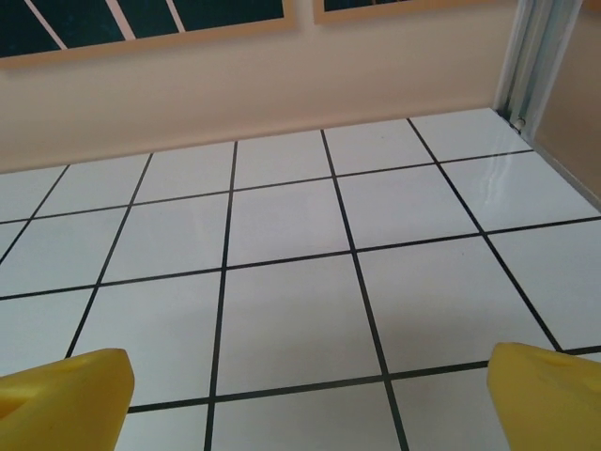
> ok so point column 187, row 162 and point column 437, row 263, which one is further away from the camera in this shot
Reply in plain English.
The farther one is point column 187, row 162.
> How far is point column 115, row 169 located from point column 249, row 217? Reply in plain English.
19.2cm or so.
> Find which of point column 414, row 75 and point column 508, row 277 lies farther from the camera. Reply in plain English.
Point column 414, row 75, it's more distant.
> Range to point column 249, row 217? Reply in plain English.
Its depth is about 32.6cm.
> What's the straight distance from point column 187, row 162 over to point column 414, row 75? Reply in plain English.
About 27.6cm apart.
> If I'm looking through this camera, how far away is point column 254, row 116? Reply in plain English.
Looks like 44.1cm.
